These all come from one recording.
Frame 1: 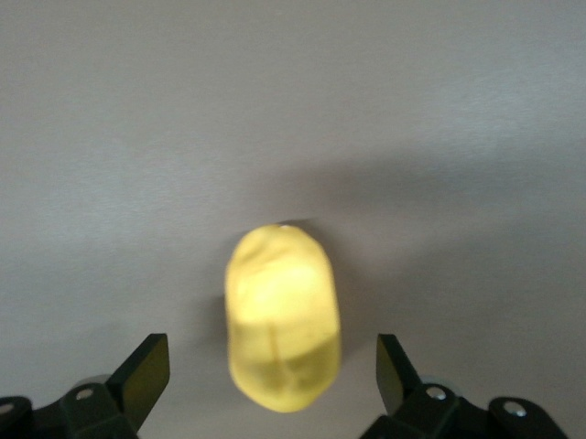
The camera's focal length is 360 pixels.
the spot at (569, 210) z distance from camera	191 mm
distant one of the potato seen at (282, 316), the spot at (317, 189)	the spot at (317, 189)
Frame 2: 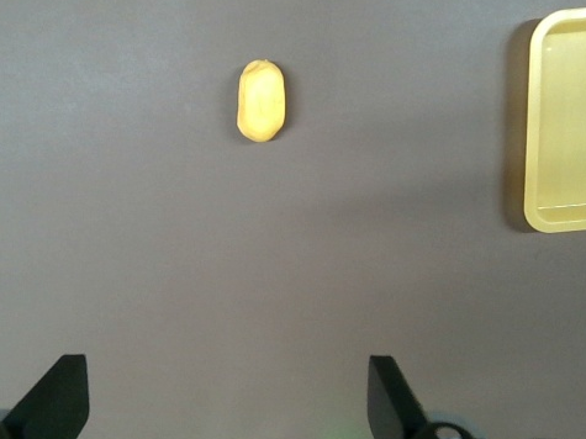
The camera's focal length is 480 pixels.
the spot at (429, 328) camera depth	659 mm
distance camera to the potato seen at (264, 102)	523 mm
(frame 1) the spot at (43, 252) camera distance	197 mm
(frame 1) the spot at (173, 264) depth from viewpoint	197 mm
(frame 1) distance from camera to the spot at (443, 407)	99 mm
